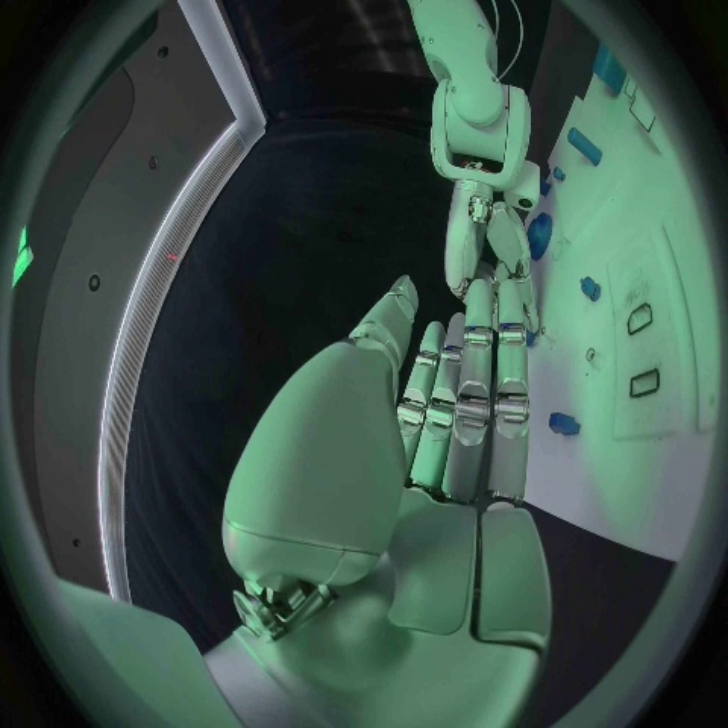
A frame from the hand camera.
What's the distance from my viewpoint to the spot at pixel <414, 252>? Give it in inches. ~25.8 inches
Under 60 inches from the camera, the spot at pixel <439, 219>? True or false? True
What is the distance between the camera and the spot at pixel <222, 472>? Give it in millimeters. ~599 millimeters
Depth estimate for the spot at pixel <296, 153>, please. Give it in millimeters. ~807 millimeters
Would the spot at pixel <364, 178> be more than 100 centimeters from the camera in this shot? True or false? False
